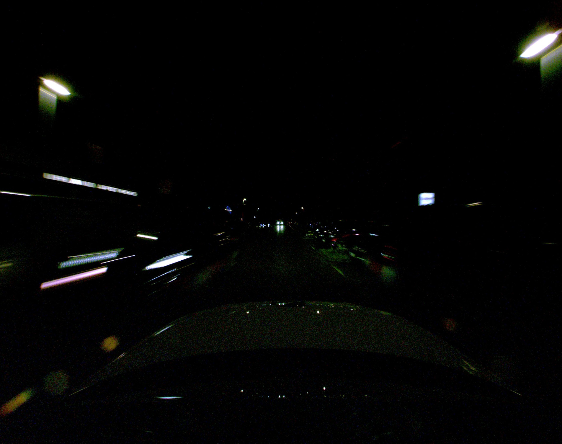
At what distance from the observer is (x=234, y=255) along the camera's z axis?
20.0 feet

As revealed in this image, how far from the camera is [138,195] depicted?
56.6 ft

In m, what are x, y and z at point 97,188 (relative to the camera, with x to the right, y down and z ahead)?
(-11.98, -2.02, 13.45)

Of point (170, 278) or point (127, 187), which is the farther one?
point (127, 187)

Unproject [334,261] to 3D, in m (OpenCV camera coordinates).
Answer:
(1.86, 1.51, 7.99)

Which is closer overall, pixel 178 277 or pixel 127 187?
pixel 178 277

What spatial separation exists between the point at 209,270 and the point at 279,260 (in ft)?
14.5

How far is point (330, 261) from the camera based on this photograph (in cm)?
795

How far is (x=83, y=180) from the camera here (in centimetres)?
1250

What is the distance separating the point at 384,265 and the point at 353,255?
3084mm

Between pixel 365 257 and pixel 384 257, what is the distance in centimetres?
152

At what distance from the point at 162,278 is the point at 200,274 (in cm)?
60

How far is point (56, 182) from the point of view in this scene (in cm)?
1106

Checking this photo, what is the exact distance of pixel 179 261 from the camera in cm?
352

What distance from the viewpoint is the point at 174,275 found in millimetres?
3564

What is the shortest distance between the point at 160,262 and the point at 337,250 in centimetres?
782

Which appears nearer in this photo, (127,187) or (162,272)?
(162,272)

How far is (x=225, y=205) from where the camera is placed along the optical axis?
3393 centimetres

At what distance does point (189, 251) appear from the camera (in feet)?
12.7

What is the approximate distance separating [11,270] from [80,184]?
12.7m

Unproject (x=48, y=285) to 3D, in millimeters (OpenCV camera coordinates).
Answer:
(-3812, 1035, 3396)
